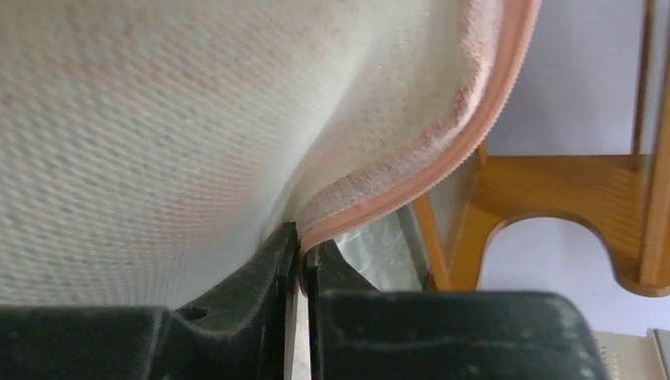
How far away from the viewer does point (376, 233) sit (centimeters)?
About 28.3 cm.
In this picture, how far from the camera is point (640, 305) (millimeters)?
Roughly 522 mm from the viewpoint.
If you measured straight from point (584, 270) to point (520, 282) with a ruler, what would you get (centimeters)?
Around 7.7 cm, point to point.
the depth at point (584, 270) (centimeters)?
It's about 52.7 cm away.
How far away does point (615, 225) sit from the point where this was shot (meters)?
Its depth is about 0.349 m.
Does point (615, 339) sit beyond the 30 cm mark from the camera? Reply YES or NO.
YES
